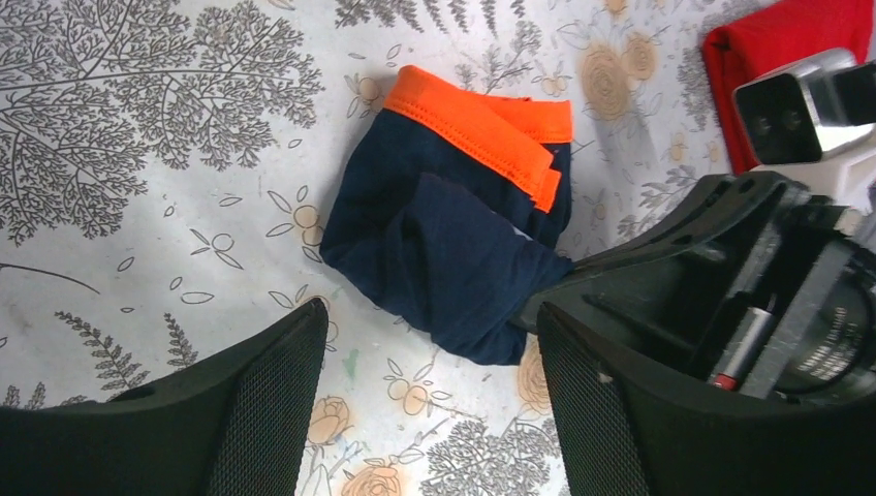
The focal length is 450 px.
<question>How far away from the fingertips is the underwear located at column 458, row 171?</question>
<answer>6.0 cm</answer>
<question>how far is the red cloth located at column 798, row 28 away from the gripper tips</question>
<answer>37.4 cm</answer>
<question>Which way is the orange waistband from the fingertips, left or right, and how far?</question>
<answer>right 2.5 cm</answer>
